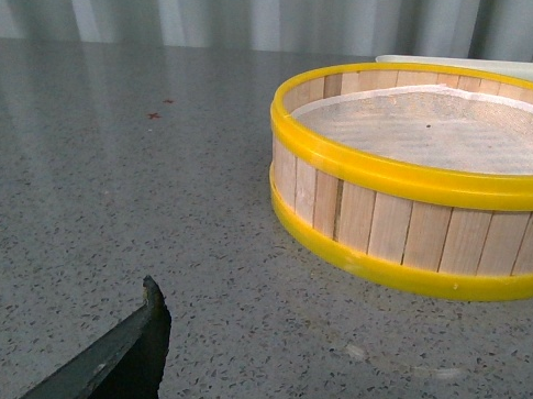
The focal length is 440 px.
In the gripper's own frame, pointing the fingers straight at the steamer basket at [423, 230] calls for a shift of 44 mm right and 35 mm down.
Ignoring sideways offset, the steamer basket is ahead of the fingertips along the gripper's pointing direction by 95 mm.
